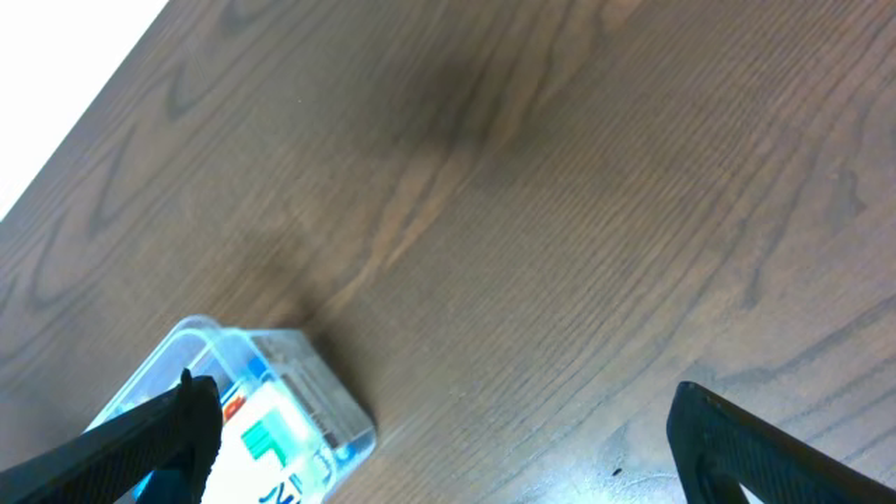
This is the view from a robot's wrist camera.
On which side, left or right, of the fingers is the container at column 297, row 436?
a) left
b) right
a) left
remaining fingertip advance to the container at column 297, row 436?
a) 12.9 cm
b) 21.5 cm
a) 12.9 cm
